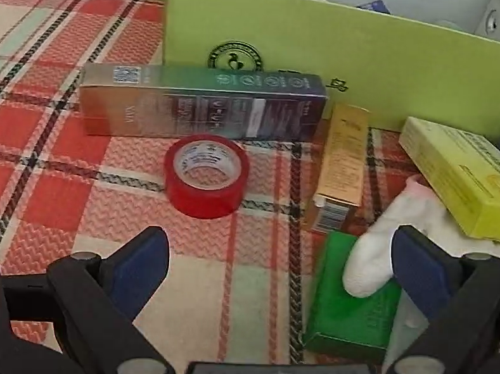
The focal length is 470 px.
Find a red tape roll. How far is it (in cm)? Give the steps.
Position in the image: (208, 174)
Edges: (165, 176), (248, 176)
Size in the image = 248 - 165 = 83 px
True size: about 4.4 cm
Depth = focal length * true size / size in the image = 470 * 4.4 / 83 = 24.9 cm
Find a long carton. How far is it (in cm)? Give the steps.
Position in the image: (203, 102)
Edges: (80, 98), (324, 107)
Size in the image = sqrt((324 - 80)^2 + (107 - 98)^2) = 244 px
True size: about 14.6 cm
Depth = focal length * true size / size in the image = 470 * 14.6 / 244 = 28.1 cm
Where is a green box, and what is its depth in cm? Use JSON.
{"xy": [348, 44], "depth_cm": 28.3}
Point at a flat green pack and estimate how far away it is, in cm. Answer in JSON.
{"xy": [353, 314], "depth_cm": 19.6}
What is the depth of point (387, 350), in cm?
18.1
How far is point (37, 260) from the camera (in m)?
0.20
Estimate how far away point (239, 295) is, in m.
0.21
